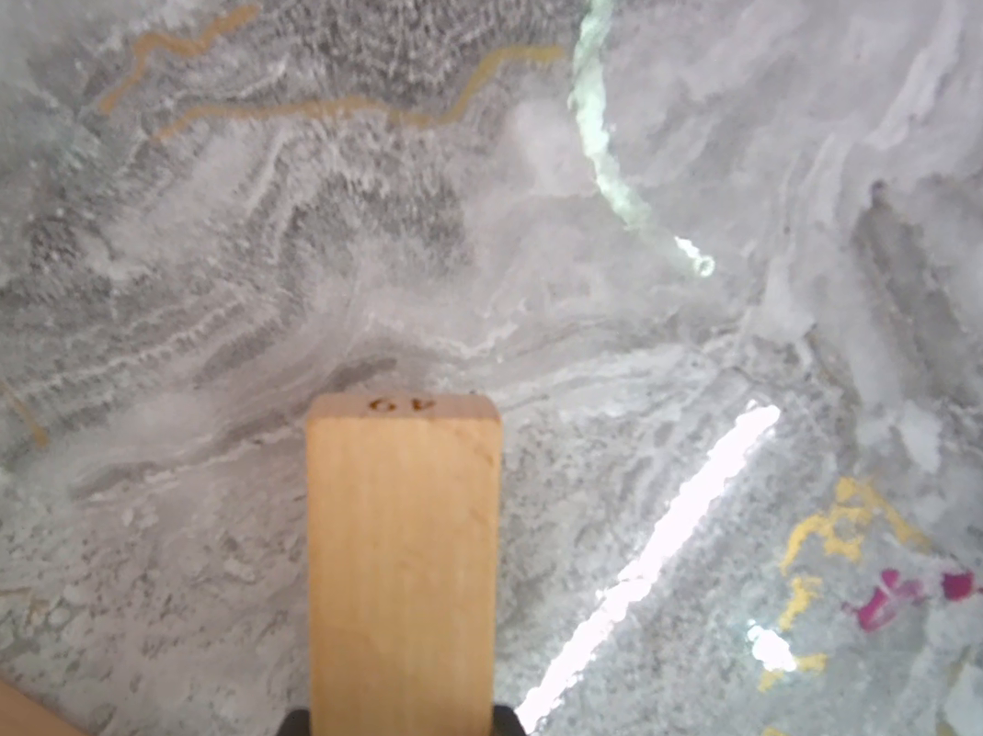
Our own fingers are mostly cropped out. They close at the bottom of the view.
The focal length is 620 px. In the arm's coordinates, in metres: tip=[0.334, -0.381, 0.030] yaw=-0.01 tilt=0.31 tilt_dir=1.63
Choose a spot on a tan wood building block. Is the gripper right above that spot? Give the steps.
Tan wood building block: at (402, 571)
Where the gripper would land: (401, 735)
Offset right in the image ≈ 0.001 m
Offset up in the image ≈ 0.030 m
Image right, in the arm's axes = (cos(yaw), sin(yaw)) = (cos(-0.01), sin(-0.01)) = (1.000, -0.010)
Image up, in the arm's axes = (-sin(yaw), cos(yaw)) = (0.010, 1.000)
Move = offset right × image right + offset up × image up = 0.001 × (1.000, -0.010) + 0.030 × (0.010, 1.000) = (0.001, 0.030) m
Target = tip + move = (0.334, -0.381) + (0.001, 0.030) = (0.335, -0.351) m
Length of the move = √(0.001² + 0.030²) = 0.030 m
Lined up (within 0.02 m)? 0.030 ≥ 0.02, so no
